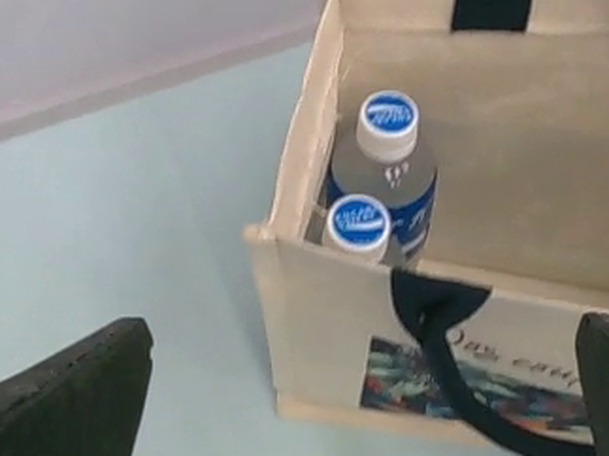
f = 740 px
which farther the dark handle located at x=428, y=304 vs the cap located at x=387, y=130: The cap
width of the cap located at x=387, y=130: 0.031 m
line length the dark handle located at x=428, y=304 to the cap located at x=387, y=130: 0.126 m
